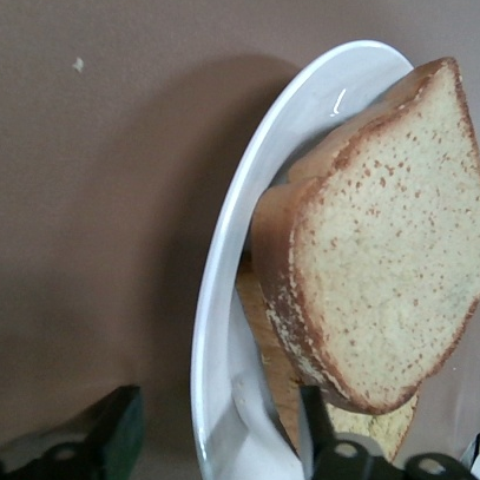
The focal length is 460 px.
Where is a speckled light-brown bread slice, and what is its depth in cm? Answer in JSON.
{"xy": [379, 247], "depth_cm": 17.0}
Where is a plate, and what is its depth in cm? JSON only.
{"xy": [250, 466], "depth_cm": 17.0}
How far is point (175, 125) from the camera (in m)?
0.153
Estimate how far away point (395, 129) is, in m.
0.178
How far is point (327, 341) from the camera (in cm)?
15.1
